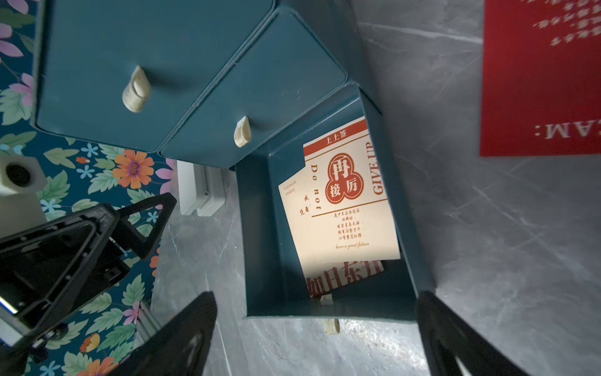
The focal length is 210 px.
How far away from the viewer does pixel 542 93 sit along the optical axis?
0.15m

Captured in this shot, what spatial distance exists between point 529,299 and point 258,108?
23.8cm

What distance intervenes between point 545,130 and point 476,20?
10.8 cm

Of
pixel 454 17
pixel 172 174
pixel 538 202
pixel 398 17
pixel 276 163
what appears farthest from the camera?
pixel 172 174

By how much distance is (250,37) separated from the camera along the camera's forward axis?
12.6cm

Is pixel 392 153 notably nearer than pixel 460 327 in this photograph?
No

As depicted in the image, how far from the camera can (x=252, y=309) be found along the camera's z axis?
0.24 m

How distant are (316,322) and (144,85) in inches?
10.20

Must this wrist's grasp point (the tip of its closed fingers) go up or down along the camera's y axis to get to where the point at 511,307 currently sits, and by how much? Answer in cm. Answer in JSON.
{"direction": "down", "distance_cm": 3.0}

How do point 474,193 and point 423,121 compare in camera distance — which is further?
point 423,121

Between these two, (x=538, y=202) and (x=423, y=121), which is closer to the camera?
(x=538, y=202)

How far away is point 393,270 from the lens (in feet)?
0.65

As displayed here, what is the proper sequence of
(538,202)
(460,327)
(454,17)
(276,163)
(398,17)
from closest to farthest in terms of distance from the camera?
(460,327) → (538,202) → (454,17) → (398,17) → (276,163)

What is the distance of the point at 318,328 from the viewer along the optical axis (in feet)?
0.79

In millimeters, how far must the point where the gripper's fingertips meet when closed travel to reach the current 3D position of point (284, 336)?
219

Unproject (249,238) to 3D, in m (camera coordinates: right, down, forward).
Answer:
(-0.071, 0.063, 0.263)

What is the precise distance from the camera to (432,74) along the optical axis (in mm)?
202

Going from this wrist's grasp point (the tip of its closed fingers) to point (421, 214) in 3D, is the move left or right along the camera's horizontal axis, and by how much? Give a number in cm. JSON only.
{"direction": "right", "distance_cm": 10.3}

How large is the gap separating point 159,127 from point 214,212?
10.72 inches

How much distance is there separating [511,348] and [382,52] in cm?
26.8

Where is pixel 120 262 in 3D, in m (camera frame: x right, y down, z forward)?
(-0.217, 0.085, 0.244)

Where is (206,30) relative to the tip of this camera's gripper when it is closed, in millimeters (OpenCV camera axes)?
(-57, -131, 22)

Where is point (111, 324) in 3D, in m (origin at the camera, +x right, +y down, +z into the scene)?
(-0.544, 0.364, 0.585)

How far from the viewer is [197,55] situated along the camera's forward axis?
0.13 meters

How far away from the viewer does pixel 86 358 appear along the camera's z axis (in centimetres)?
55.1

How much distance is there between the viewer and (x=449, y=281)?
0.17 m

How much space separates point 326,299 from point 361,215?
0.09m
